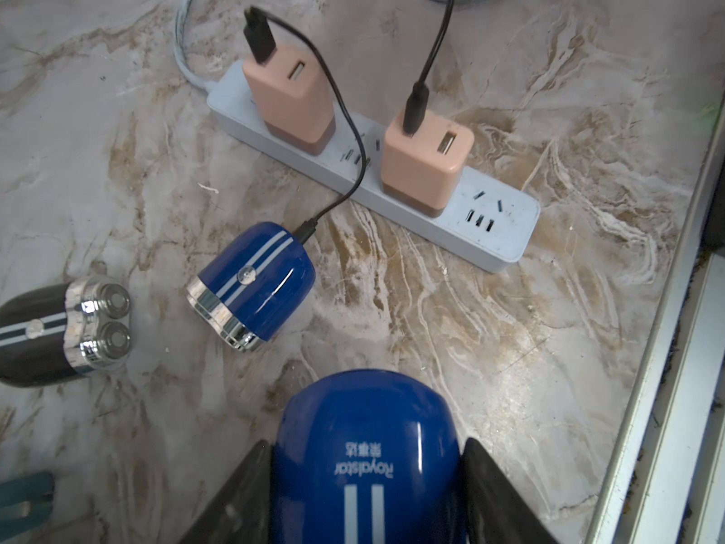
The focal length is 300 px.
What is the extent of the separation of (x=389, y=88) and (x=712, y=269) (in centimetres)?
25.8

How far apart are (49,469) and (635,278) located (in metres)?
0.39

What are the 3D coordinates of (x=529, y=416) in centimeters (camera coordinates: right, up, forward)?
(10.1, -8.2, 17.9)

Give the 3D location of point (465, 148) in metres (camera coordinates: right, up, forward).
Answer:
(0.049, 0.055, 0.147)

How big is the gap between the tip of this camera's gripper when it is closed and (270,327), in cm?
9.8

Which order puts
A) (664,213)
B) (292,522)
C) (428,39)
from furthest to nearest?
(428,39), (664,213), (292,522)

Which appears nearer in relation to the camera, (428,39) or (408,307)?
(408,307)

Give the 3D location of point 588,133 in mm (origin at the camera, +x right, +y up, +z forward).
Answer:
(173, 98, 233)

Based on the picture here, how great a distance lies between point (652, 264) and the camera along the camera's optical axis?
0.665 feet

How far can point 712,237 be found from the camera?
200 millimetres

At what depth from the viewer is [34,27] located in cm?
28.4

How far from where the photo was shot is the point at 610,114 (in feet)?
0.78

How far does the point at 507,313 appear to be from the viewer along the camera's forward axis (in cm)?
19.7

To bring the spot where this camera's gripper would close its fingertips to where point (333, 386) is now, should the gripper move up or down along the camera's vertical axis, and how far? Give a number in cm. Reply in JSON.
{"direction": "up", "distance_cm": 2.3}

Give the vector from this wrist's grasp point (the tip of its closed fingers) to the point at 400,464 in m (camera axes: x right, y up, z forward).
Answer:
(0.008, 0.008, -0.018)

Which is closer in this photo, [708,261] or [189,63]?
[708,261]

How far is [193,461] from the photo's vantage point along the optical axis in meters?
0.18

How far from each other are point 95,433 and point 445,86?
1.095 feet

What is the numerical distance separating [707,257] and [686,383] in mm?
83

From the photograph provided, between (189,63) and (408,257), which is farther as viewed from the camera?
(189,63)

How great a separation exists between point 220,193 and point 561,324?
25.1 cm

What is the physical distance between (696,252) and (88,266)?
1.374ft

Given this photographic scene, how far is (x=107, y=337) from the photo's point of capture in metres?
0.18

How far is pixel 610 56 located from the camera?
25.2 cm

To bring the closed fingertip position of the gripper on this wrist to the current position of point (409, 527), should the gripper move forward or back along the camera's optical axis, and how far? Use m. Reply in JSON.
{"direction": "back", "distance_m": 0.021}

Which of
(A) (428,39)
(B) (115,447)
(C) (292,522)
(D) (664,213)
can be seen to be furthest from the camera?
(A) (428,39)

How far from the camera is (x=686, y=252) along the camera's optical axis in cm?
20.3
